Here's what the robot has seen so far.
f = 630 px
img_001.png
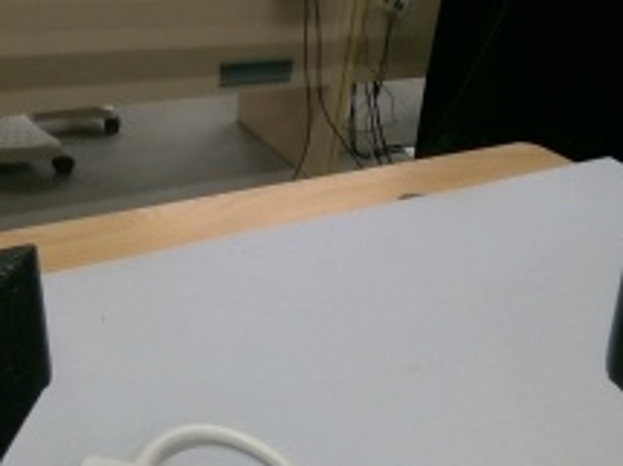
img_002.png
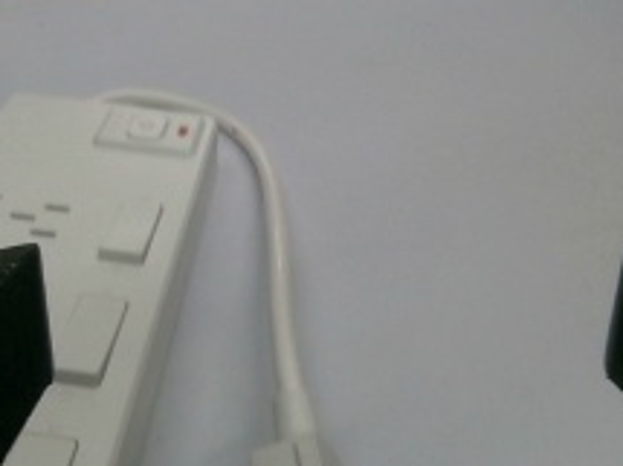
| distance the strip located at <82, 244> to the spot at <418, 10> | 0.33 m. |
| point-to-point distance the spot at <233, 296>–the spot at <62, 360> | 0.07 m. |
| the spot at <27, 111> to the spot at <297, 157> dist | 0.11 m. |
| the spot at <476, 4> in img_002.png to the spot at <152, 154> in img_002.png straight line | 0.32 m. |
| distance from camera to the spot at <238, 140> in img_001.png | 2.23 m. |
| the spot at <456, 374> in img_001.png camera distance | 0.38 m. |
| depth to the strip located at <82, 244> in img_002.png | 0.19 m. |
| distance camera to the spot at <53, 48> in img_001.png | 1.37 m. |
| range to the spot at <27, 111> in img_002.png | 0.24 m. |
